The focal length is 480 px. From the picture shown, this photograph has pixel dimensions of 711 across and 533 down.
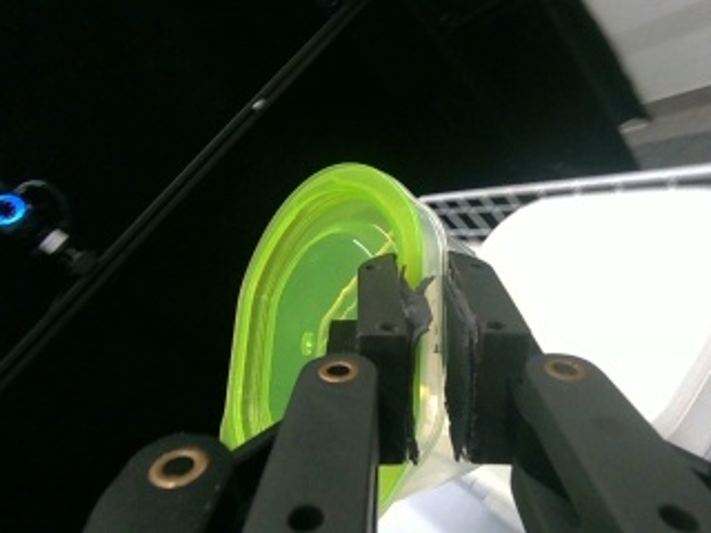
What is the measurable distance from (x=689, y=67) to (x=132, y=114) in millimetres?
1660

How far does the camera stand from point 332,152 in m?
1.230

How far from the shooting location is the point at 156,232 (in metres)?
1.081

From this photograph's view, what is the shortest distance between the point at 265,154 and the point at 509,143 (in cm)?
71.3

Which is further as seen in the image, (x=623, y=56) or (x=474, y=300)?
(x=623, y=56)

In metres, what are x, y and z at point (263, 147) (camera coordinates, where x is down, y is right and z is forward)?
(-0.282, -0.217, 1.156)

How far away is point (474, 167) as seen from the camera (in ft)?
4.496

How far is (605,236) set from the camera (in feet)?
0.631

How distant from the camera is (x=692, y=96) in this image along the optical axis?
1.557 metres

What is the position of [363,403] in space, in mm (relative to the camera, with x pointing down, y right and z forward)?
(20, 1, 70)

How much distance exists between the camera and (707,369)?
13.7 cm

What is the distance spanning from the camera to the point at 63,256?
102.1cm

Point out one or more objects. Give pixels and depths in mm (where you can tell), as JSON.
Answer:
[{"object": "lid", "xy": [309, 289]}, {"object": "white container", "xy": [629, 300], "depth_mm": 164}]

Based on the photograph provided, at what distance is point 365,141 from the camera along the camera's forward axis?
1.260 m

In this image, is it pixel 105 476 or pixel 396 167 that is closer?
pixel 105 476

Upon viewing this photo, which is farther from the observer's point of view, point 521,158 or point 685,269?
point 521,158

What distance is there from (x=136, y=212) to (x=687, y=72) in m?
1.710

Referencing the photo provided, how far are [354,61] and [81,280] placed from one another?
80.8cm
